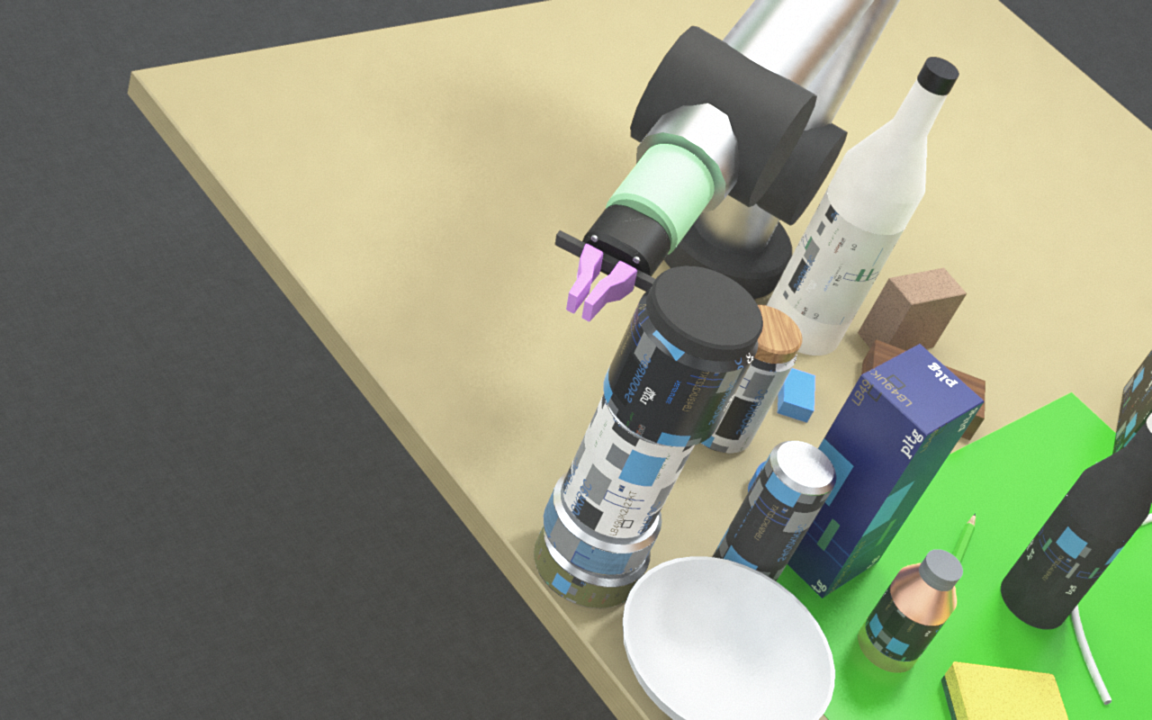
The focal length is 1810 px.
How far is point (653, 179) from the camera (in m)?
1.293
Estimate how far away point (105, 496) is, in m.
2.084
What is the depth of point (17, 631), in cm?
192.2
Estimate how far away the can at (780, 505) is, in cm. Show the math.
True span ≈ 10.7 cm
Endpoints: (747, 566), (814, 447)
Span in pixels = √((814 - 747)² + (566 - 447)²) = 137 px
Depth = focal length × true span / span in pixels = 1810 × 10.7 / 137 = 141.4 cm
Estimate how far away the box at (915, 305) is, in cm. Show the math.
True span ≈ 8.4 cm
Endpoints: (891, 345), (938, 269)
Span in pixels = √((938 - 891)² + (345 - 269)²) = 89 px
Depth = focal length × true span / span in pixels = 1810 × 8.4 / 89 = 170.8 cm
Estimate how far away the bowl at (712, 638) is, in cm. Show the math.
True span ≈ 15.6 cm
Endpoints: (624, 638), (824, 638)
Span in pixels = 824 - 624 = 200 px
Depth = focal length × true span / span in pixels = 1810 × 15.6 / 200 = 141.2 cm
